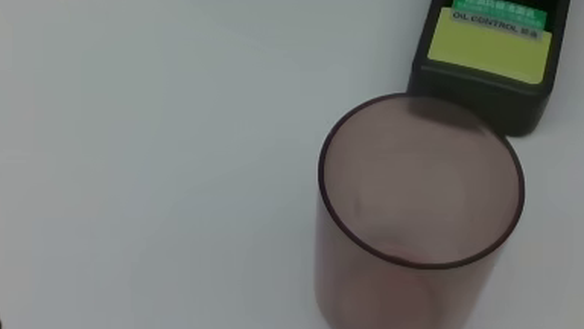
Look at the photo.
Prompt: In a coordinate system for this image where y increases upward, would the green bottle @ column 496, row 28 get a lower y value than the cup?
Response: no

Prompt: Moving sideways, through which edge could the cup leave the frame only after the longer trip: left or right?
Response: left

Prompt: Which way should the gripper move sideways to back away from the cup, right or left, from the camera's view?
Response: left

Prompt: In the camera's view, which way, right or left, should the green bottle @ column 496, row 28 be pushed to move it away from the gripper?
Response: right

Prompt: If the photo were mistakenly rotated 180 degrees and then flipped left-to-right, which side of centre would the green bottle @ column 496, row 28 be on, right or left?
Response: right

